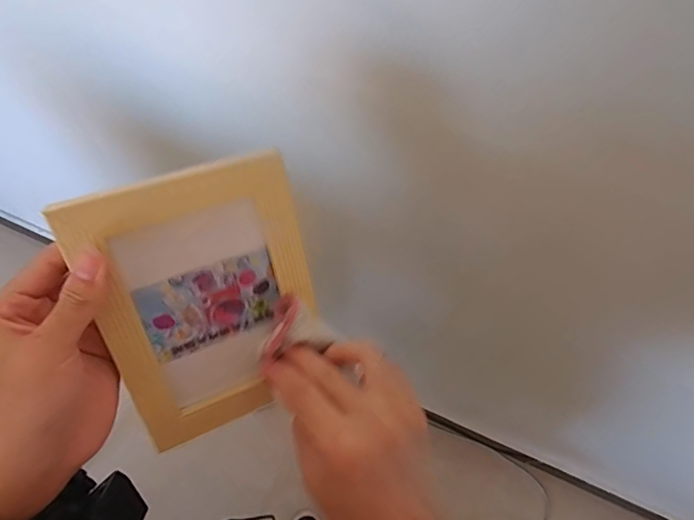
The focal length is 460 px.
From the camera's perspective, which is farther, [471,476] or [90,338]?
[471,476]

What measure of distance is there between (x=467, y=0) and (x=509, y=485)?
3.949ft

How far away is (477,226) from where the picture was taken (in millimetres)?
733

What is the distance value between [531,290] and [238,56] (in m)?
1.452

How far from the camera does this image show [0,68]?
131.6cm

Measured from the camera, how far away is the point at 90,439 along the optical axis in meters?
0.234

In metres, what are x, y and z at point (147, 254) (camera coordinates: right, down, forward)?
(-0.107, -0.003, 0.246)

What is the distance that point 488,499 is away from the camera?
1.279 m

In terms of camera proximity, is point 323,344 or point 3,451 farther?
point 323,344

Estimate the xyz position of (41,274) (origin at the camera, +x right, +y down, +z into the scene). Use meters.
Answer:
(-0.154, 0.007, 0.232)

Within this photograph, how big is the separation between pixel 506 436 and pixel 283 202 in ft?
3.226

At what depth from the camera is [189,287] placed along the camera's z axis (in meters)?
0.263

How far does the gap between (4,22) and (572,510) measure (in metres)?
1.960

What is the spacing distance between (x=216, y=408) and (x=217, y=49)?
1626 millimetres

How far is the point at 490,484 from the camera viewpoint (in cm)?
129.8

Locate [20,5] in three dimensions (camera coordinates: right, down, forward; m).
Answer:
(-0.844, -0.657, 1.187)

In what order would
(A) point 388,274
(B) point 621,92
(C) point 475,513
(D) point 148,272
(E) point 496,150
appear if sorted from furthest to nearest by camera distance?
(C) point 475,513 > (A) point 388,274 > (E) point 496,150 > (B) point 621,92 > (D) point 148,272

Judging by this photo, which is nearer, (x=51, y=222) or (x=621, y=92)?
(x=51, y=222)

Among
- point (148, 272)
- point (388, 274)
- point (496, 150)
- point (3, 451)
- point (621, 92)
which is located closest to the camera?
point (3, 451)

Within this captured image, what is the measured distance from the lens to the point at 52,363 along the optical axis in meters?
0.207

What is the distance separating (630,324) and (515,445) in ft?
2.141

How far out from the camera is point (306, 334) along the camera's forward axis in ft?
0.898

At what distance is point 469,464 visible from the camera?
1.343 m
